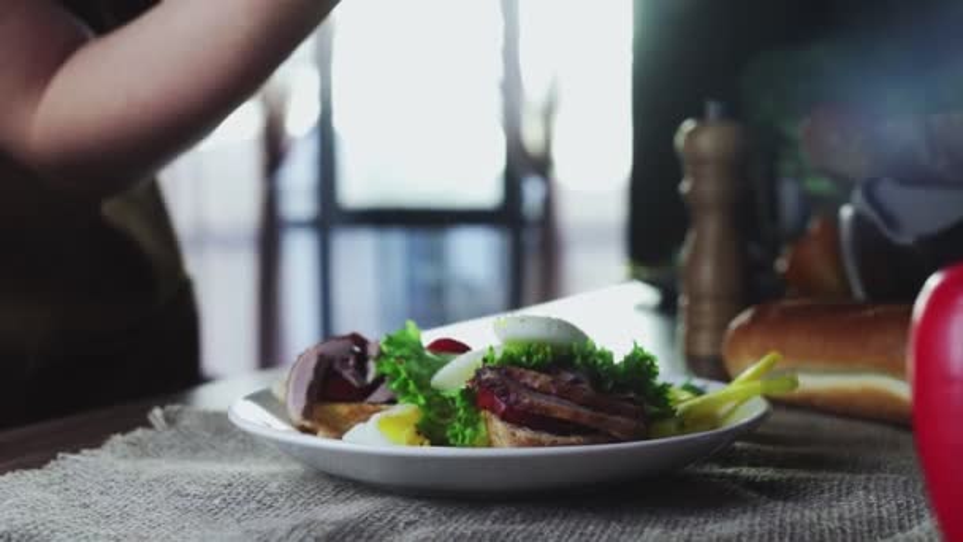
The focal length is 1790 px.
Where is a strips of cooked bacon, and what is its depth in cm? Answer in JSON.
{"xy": [555, 401], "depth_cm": 83.7}
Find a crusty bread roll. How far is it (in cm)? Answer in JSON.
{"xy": [830, 354], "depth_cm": 117.0}
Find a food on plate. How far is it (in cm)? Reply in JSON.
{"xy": [517, 392], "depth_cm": 84.0}
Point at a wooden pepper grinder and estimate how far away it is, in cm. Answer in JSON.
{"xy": [710, 238], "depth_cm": 148.6}
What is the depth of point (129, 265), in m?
1.57
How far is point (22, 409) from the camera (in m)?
1.49
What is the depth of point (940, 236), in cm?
120.4
